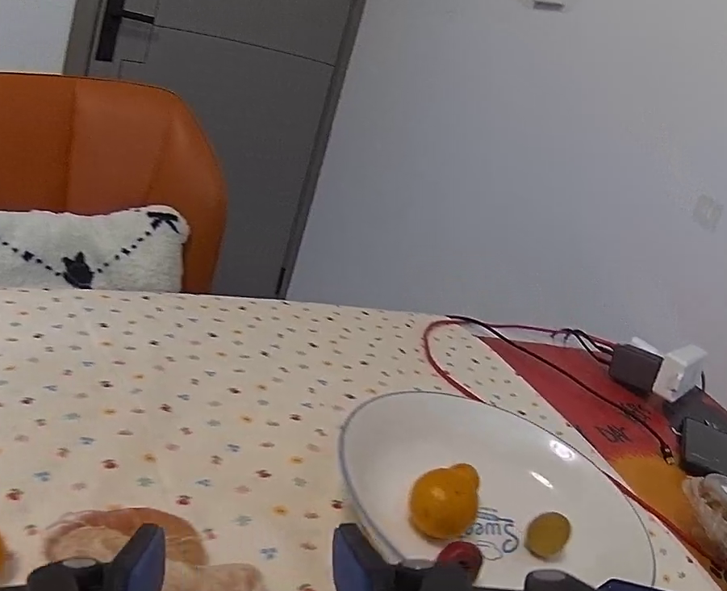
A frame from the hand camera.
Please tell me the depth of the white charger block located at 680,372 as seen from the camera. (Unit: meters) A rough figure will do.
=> About 0.64 m.
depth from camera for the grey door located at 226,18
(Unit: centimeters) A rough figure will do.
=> About 168 cm.
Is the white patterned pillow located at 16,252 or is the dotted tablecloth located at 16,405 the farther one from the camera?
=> The white patterned pillow.
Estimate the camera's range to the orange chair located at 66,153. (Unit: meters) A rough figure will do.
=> About 0.82 m.
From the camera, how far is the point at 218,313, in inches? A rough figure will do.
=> About 20 in.
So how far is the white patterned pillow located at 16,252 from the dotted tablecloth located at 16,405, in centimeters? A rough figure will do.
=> About 45 cm.
